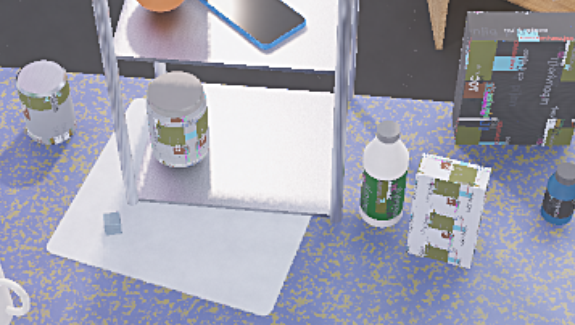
Estimate the camera's range to the can near (45, 102). [meters]

1.64

What's the camera depth reading for point (244, 102)? [meters]

1.75

Next, the distance between the phone near (247, 7) and point (503, 163). [meters]

0.47

Which is more close to camera, the phone near (247, 7) or point (245, 73)?

phone near (247, 7)

Say the depth of point (158, 176). [meters]

1.66

I want to know how far point (316, 153) is from the camera. [meters]

1.68

Not the pixel distance, the real one: how far is point (158, 176) from the can near (45, 102)? [meters]

0.19

please estimate depth for point (340, 168)
[meters]

1.52

